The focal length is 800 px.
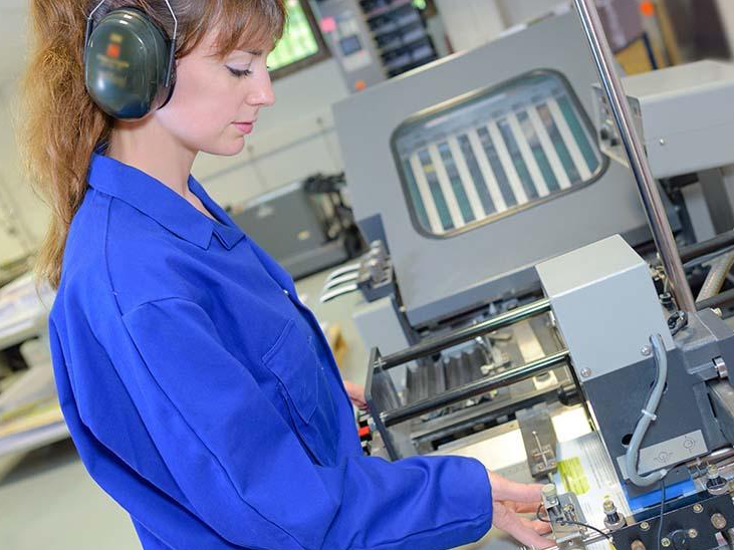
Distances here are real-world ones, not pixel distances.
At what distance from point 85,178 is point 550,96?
1.45 m

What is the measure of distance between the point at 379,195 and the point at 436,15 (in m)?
5.98

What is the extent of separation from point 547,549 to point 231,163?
22.4 ft

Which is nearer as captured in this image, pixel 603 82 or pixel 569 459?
pixel 603 82

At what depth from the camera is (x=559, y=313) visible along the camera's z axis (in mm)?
852

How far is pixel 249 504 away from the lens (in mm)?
833

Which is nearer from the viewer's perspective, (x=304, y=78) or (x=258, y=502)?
(x=258, y=502)

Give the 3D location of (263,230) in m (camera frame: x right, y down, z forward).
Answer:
(-0.84, -0.37, 6.56)

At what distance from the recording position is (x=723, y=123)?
4.48 ft

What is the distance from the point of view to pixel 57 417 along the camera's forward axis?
3.97m

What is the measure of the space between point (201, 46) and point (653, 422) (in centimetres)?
67

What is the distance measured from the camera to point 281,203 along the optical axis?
21.4 ft

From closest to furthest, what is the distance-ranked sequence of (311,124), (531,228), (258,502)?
(258,502), (531,228), (311,124)

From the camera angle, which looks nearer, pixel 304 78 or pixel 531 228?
pixel 531 228

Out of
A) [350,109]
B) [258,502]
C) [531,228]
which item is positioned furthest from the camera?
[350,109]

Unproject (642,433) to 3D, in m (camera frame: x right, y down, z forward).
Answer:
(0.31, 0.18, 0.88)

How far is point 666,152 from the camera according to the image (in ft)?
4.57

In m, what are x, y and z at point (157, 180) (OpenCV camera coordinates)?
(-0.25, -0.11, 0.96)

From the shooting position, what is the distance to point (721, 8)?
154 inches

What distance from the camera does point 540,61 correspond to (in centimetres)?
209

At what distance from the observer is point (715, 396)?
2.86ft

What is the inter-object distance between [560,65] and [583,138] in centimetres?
21

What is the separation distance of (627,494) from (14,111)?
0.94m
